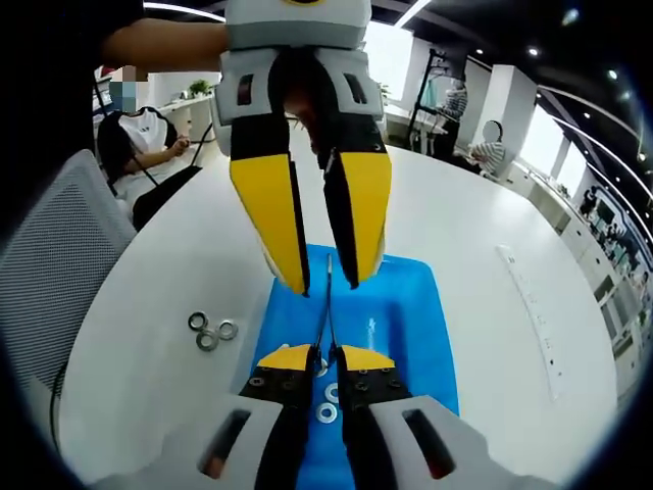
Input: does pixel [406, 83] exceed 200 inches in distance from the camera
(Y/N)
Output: N
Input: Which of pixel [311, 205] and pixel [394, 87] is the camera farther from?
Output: pixel [394, 87]
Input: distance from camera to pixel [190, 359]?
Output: 5.1 inches
